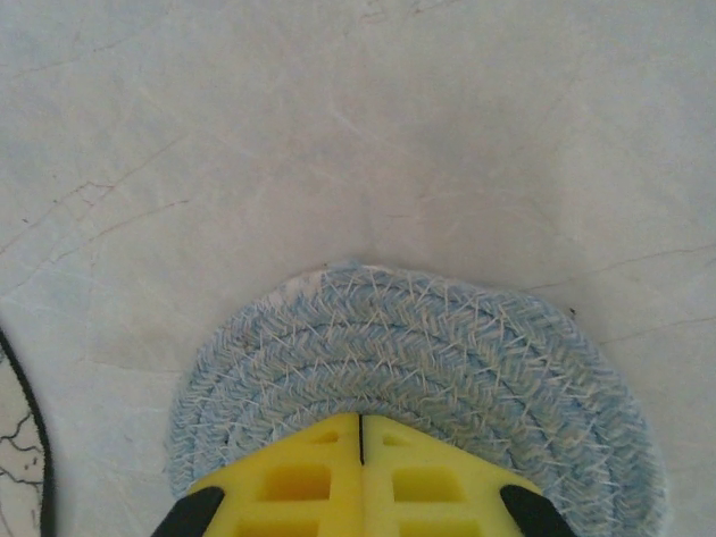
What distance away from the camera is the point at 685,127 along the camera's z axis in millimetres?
72

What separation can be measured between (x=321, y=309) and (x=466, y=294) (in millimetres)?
29

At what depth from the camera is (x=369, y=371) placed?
0.09 meters

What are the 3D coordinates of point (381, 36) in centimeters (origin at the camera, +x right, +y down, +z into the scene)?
(0.4, -4.2, 8.0)

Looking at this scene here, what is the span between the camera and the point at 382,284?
88mm

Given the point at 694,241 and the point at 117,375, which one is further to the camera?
the point at 117,375

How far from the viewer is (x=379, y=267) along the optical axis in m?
0.09

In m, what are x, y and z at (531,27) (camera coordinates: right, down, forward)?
(0.029, -0.040, 0.075)

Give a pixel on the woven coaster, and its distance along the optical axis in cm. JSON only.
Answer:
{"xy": [416, 338], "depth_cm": 8.8}

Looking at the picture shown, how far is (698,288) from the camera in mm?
77

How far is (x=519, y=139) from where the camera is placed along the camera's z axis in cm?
7.9

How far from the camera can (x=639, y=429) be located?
0.09 meters

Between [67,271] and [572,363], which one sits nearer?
[572,363]

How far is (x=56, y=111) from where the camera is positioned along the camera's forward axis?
0.10 m

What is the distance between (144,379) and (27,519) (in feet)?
0.23

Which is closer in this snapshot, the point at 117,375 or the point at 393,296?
the point at 393,296

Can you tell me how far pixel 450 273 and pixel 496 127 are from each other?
0.090ft

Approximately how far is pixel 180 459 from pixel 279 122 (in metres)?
0.09
